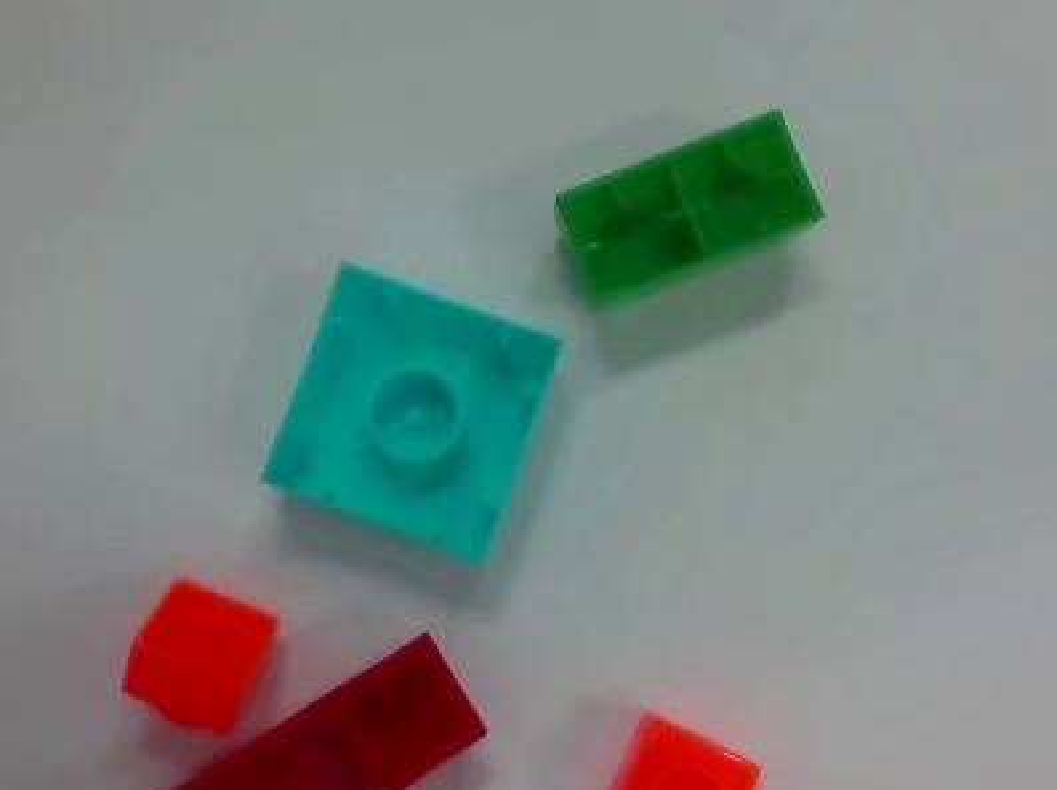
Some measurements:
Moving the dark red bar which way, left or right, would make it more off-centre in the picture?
left
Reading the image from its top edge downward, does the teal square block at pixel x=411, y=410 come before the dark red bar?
yes
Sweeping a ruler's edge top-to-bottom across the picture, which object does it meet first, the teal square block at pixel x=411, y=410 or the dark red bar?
the teal square block
